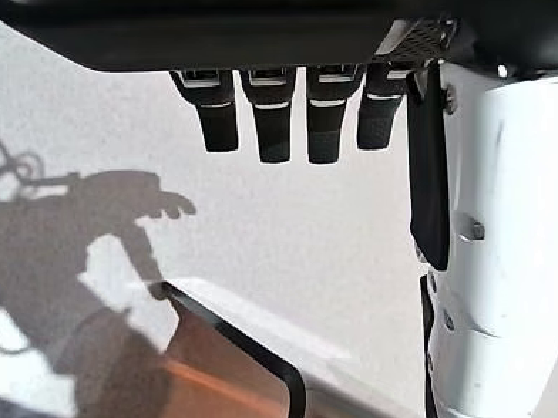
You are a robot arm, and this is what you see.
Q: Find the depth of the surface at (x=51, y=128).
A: 21.6 in.
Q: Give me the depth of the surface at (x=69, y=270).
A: 20.8 in.
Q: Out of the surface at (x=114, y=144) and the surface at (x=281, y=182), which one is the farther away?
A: The surface at (x=281, y=182).
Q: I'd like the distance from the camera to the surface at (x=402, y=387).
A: 28.0 in.
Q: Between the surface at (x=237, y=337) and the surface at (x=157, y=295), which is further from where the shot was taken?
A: The surface at (x=157, y=295).
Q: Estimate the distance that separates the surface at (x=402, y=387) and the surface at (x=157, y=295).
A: 15.8 in.
